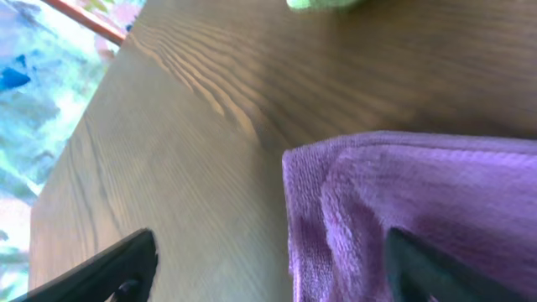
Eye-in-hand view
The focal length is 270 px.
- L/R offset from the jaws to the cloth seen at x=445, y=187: 3 in right
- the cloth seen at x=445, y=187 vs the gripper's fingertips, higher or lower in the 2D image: higher
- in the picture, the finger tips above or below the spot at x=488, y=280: above
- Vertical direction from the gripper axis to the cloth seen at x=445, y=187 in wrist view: up
